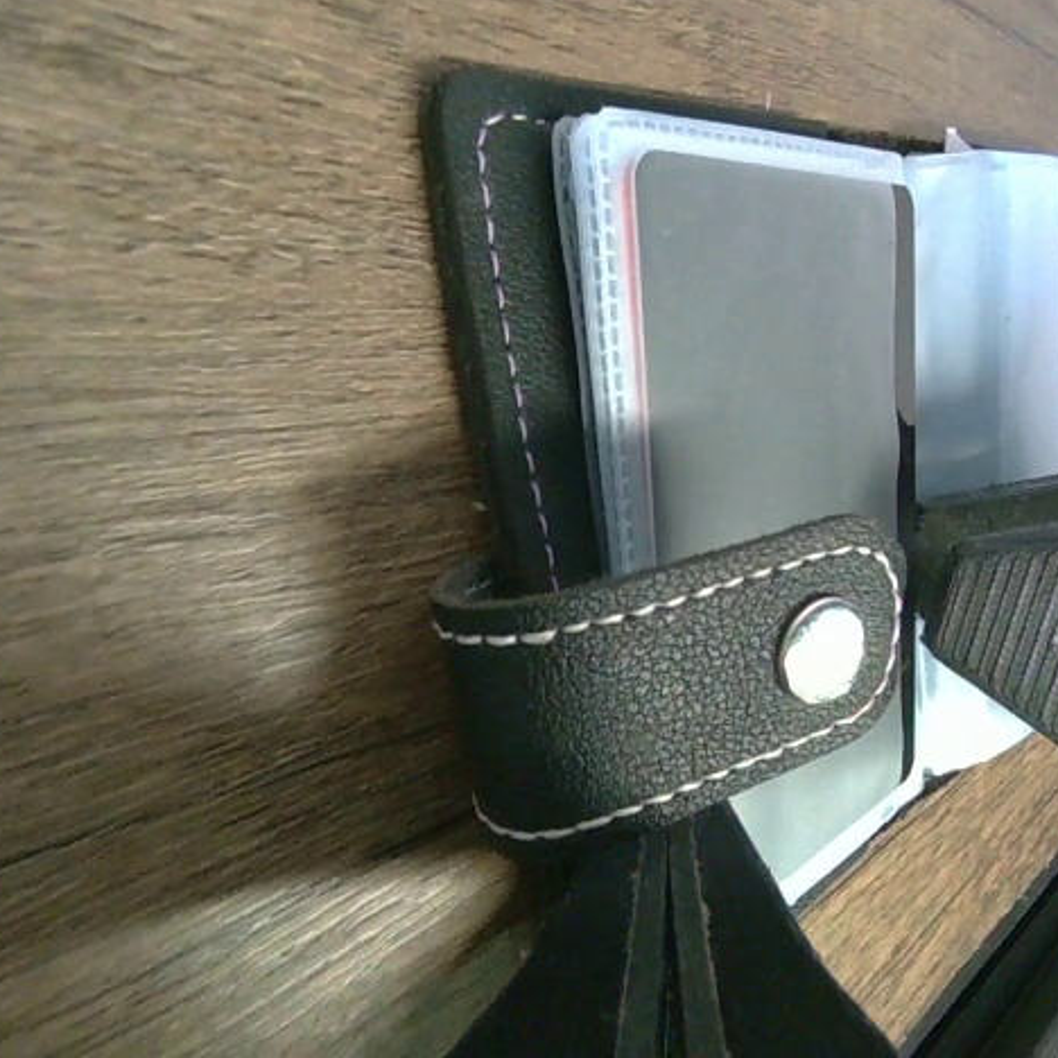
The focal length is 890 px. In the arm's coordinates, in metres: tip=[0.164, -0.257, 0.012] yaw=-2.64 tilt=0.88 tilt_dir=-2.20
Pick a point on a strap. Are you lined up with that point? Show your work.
Strap: pixel (631, 701)
Going straight down, the gripper lands at: (620, 826)
Error right in the image ~ -0.018 m
Error up in the image ~ 0.022 m
Image right, in the arm's axes = (cos(yaw), sin(yaw)) = (cos(-2.64), sin(-2.64)) = (-0.877, -0.481)
Image up, in the arm's axes = (-sin(yaw), cos(yaw)) = (0.481, -0.877)
Move = error right * image right + error up * image up = -0.018 * (-0.877, -0.481) + 0.022 * (0.481, -0.877) = (0.026, -0.011) m
New position = tip + move = (0.164, -0.257) + (0.026, -0.011) = (0.190, -0.268) m
Distance to move = sqrt(0.026**2 + (-0.011)**2) = 0.028 m
Lined up (within 0.02 m)? 0.028 >= 0.02, so no
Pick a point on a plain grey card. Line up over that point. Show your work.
Plain grey card: pixel (772, 267)
Going straight down, the gripper lands at: (620, 826)
Error right in the image ~ 0.016 m
Error up in the image ~ 0.062 m
Image right, in the arm's axes = (cos(yaw), sin(yaw)) = (cos(-2.64), sin(-2.64)) = (-0.877, -0.481)
Image up, in the arm's axes = (-sin(yaw), cos(yaw)) = (0.481, -0.877)
Move = error right * image right + error up * image up = 0.016 * (-0.877, -0.481) + 0.062 * (0.481, -0.877) = (0.016, -0.062) m
New position = tip + move = (0.164, -0.257) + (0.016, -0.062) = (0.180, -0.319) m
Distance to move = sqrt(0.016**2 + (-0.062)**2) = 0.064 m
Lined up already (within 0.02 m)? 0.064 >= 0.02, so no
